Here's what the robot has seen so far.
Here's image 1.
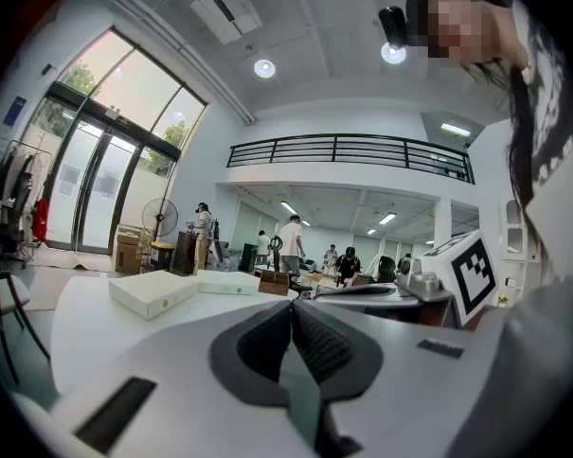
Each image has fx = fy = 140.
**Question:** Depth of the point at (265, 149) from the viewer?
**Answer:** 3.46 m

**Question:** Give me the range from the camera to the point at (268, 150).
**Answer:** 3.40 m

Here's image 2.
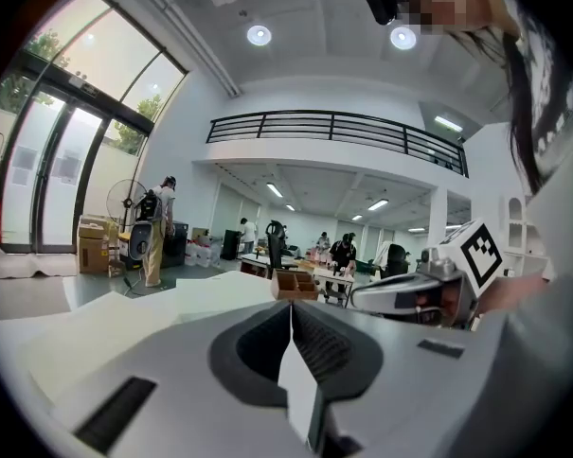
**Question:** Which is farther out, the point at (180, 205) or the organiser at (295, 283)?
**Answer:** The point at (180, 205)

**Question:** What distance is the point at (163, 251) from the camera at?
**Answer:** 2.02 m

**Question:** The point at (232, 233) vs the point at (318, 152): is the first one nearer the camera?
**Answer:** No

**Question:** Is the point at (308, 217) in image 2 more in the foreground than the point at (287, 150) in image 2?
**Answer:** No

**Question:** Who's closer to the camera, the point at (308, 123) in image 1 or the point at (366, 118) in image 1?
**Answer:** The point at (366, 118) in image 1

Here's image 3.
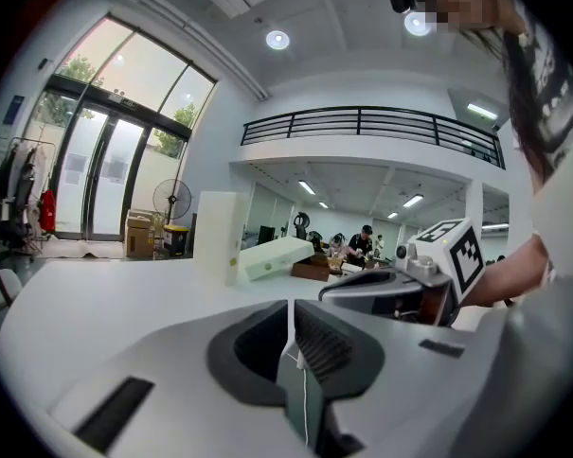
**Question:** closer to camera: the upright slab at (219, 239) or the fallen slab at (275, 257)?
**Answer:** The upright slab

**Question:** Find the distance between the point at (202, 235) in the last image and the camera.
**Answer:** 0.52 m

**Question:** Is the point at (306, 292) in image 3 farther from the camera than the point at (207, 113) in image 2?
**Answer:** No

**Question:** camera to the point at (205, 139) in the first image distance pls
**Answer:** 3.12 m

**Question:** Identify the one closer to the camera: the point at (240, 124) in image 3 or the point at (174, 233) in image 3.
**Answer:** The point at (174, 233) in image 3

